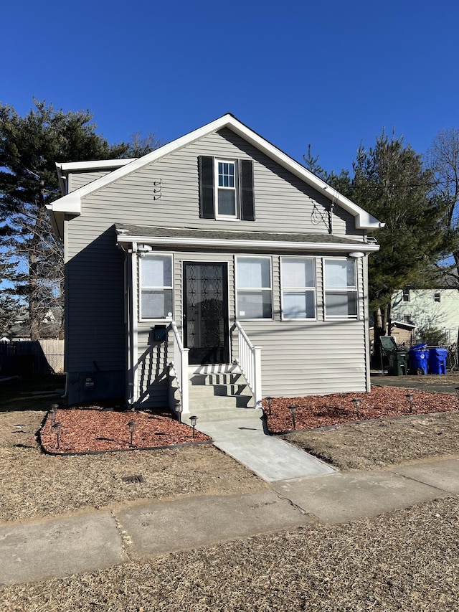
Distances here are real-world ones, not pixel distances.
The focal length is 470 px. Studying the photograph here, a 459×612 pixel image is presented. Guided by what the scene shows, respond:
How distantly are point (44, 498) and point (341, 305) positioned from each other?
820 centimetres

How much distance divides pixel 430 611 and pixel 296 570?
902 mm

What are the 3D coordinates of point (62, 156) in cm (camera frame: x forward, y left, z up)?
(2602, 925, 824)

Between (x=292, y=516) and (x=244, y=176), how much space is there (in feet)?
30.1

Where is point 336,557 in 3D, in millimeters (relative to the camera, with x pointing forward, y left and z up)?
(3590, -811, -1918)

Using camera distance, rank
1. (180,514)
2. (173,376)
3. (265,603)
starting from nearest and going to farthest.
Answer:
(265,603)
(180,514)
(173,376)

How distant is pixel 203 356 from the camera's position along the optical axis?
1005 cm

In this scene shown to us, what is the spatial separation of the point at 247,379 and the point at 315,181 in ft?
19.1

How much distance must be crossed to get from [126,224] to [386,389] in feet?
25.2

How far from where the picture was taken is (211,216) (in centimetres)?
1177

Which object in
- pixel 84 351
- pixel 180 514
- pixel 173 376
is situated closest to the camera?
pixel 180 514

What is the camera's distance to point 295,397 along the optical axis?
1065 centimetres

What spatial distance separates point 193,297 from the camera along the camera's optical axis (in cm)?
1017

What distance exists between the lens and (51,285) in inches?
1070

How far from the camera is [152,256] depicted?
986 cm

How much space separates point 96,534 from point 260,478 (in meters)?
2.24

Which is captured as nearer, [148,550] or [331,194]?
[148,550]

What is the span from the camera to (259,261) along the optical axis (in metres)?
10.7

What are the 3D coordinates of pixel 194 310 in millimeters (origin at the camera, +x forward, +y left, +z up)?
(10156, 750, -93)

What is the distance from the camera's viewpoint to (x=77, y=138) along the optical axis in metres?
25.9

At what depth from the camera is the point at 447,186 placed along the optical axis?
26281 mm

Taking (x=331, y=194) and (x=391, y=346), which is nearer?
(x=331, y=194)

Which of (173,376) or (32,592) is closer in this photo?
(32,592)
